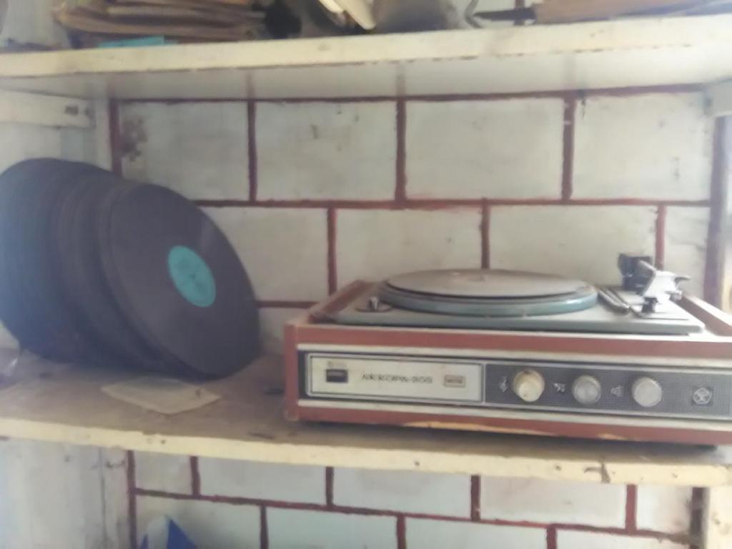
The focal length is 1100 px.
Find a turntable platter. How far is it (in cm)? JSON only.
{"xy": [487, 294], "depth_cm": 114.6}
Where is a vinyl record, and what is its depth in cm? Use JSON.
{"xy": [92, 276], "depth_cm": 124.7}
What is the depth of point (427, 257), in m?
1.45
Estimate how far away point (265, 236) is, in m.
1.48
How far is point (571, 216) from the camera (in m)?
1.40
